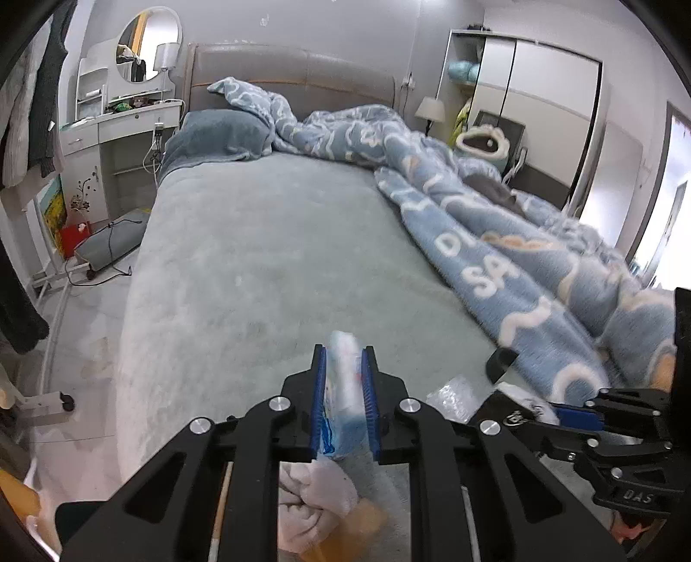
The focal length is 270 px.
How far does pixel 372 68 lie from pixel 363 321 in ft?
6.723

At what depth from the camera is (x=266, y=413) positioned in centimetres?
7.4

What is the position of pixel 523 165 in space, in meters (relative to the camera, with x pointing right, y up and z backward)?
(1.367, 0.918, -1.521)

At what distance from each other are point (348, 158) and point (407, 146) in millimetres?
283

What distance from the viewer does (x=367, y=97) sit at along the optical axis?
5.063ft

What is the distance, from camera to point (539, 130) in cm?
131.6

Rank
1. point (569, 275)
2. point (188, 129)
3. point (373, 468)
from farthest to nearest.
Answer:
point (188, 129)
point (569, 275)
point (373, 468)

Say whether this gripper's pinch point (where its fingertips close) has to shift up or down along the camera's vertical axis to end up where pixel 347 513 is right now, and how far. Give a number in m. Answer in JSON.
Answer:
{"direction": "down", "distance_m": 0.072}

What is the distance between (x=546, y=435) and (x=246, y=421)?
144 millimetres

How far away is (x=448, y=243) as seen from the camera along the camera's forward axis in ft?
1.169

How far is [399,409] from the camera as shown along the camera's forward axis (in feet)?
0.253

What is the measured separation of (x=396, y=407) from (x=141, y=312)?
280mm

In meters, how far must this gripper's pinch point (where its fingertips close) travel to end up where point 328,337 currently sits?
0.109

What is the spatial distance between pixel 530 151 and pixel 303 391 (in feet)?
7.285

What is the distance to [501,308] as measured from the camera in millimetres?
265

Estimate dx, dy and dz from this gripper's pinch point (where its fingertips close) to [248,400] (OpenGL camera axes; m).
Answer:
(-0.070, -0.049, -0.044)

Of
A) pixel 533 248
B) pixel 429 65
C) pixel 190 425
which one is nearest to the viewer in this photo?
pixel 190 425

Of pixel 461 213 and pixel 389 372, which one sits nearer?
pixel 389 372

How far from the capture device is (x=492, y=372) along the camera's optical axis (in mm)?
219

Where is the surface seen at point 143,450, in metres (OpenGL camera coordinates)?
(-0.145, -0.119, -0.123)

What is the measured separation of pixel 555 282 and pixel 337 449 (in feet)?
1.049

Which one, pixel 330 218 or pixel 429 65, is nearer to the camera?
pixel 330 218

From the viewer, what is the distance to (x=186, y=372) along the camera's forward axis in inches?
7.11

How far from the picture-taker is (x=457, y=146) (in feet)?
5.215

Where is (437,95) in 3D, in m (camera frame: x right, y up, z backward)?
(0.895, 1.814, -1.929)

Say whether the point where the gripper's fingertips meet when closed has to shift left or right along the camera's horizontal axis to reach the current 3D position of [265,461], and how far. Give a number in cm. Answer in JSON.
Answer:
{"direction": "left", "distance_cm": 2.0}

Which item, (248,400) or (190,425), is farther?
(248,400)
